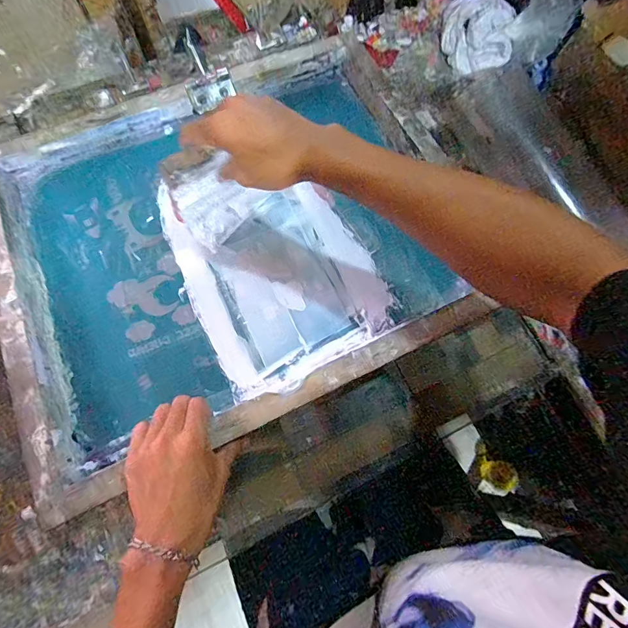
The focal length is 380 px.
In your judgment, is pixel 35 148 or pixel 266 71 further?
pixel 266 71

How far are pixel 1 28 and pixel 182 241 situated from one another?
0.380 m

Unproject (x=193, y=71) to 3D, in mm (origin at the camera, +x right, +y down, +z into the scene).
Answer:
(-163, -328, 486)

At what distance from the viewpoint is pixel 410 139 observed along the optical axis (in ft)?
1.603

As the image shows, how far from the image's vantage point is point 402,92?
563mm

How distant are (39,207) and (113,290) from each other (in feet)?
0.524

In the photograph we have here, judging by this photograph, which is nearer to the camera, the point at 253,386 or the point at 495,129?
the point at 253,386

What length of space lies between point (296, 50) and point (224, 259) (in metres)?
0.324

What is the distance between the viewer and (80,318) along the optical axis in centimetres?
43.3

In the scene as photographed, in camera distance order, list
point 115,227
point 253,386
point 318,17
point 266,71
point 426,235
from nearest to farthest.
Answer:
point 426,235 < point 253,386 < point 115,227 < point 266,71 < point 318,17

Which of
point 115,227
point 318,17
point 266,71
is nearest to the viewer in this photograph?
point 115,227

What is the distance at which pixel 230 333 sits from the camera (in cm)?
44.3

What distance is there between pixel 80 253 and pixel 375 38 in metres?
0.542

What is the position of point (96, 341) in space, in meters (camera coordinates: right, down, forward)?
(-0.247, 0.030, 0.428)

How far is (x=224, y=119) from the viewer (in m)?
0.302

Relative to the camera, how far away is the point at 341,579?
45.9 cm

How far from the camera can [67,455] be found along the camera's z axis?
1.244 feet

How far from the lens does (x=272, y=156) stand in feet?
1.022

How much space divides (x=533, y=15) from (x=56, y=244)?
701 millimetres

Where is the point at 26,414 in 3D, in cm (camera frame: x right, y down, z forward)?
(-28.2, 9.7, 37.3)

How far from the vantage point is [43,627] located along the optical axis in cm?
39.9

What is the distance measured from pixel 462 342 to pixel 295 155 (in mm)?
332

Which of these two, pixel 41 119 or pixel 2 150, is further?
pixel 41 119
